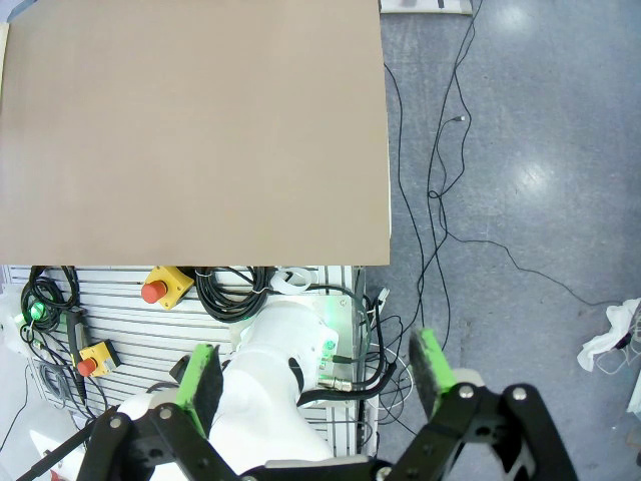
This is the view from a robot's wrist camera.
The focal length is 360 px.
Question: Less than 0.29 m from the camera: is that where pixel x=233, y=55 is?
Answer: no

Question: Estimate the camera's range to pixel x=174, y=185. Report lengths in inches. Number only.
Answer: 19.8

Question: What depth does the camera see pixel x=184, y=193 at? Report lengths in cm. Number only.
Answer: 50.4

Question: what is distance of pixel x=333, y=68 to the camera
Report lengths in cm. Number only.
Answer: 43.8

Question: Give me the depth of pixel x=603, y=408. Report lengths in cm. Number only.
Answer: 132.8

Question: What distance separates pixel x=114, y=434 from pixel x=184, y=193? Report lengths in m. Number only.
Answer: 0.464

